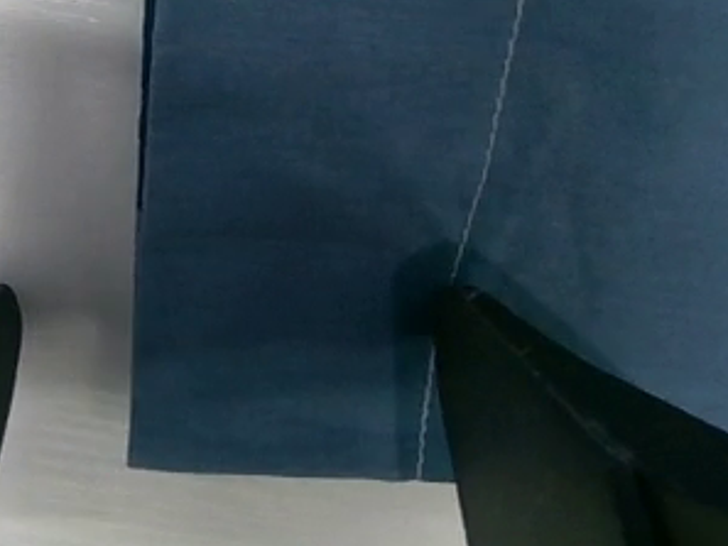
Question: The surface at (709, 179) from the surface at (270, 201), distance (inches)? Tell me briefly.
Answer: About 2.5 inches, straight-line.

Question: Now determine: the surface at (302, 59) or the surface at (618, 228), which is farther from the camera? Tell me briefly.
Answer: the surface at (618, 228)

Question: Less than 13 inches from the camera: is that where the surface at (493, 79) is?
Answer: yes

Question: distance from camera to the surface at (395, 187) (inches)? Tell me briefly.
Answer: 5.5 inches or so.

